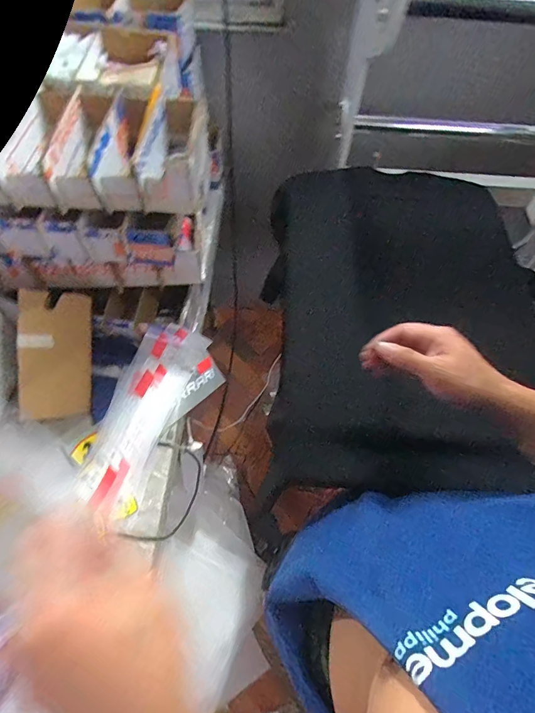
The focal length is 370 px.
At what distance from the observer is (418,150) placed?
0.824m

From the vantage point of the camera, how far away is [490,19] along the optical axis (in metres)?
0.483

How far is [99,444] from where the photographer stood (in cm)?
59.5

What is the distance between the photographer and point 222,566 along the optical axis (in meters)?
0.783

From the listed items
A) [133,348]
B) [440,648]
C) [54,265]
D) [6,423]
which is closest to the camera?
[440,648]

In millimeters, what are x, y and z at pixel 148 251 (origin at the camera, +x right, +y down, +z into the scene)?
(-180, -159, 555)

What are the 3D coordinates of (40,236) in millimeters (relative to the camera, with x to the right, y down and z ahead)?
(-330, -175, 533)

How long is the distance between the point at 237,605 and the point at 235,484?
0.576 metres

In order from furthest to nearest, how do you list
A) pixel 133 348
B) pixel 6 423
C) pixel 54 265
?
pixel 133 348
pixel 54 265
pixel 6 423

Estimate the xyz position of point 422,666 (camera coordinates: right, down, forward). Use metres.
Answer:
(0.075, 0.150, 0.178)

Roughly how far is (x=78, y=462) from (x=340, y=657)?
0.449m

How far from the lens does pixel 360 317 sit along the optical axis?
34.03 inches

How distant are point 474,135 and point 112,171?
0.728 metres

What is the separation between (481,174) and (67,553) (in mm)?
1151

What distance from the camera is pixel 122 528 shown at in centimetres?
54.2

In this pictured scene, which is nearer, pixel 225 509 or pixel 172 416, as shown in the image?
pixel 172 416

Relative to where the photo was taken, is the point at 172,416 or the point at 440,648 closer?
the point at 440,648

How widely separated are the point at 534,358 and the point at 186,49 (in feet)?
2.839

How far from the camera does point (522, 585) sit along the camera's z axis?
0.191 meters

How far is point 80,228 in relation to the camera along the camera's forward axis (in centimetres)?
50.9

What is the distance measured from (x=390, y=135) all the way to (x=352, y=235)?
21.3cm

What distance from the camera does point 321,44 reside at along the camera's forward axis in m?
0.772

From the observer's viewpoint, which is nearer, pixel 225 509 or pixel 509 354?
pixel 509 354
